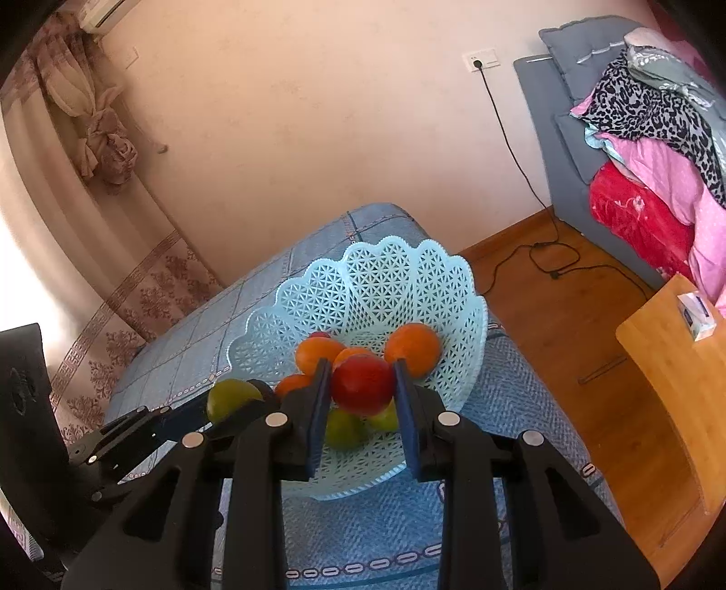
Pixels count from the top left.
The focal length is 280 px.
Comparing the red tomato near [361, 385] with the green tomato near [228, 400], the object at greater depth is the green tomato.
The point at [403, 131] has a depth from the camera of 96.8 centimeters.
When the basket near [376, 282] and the point at [478, 413] are compared by distance to the camera, the closer is the point at [478, 413].
Between the point at [509, 144] and the point at [532, 244], the one more in the foreground is the point at [509, 144].
Seen from the camera, the point at [510, 302] lies at a depth of 105.5 centimeters.
The point at [406, 268] sits 23.3 centimeters from the camera.
In the real scene, the basket near [376, 282] and the point at [403, 131] are separated by 97.9 centimeters, point to point.
